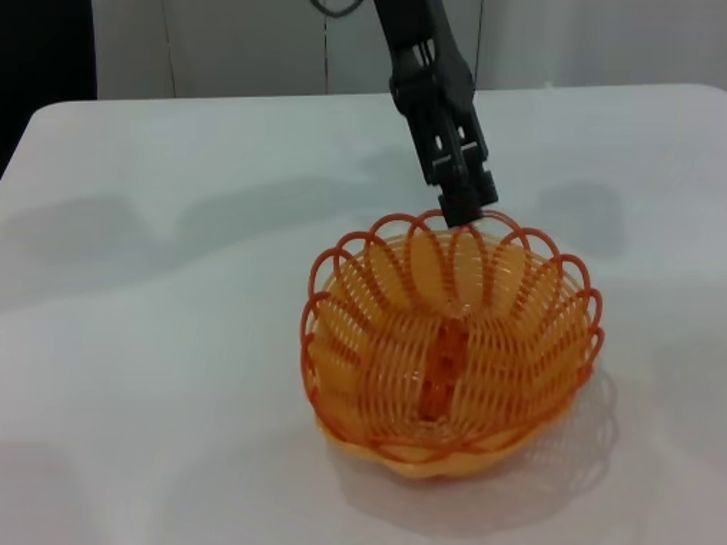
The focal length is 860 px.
[request] From where the camera is, is point (523, 468) the more distant one compared to point (242, 331)? Return a boolean.
[reply] False
[request] Not the pixel distance, the real one: how far is point (155, 329) from point (53, 22)?
[reply] 107.8 cm.
[request] If you measured straight from point (523, 468) to point (218, 25) with a ruler, what would you get?
[reply] 149.6 cm.
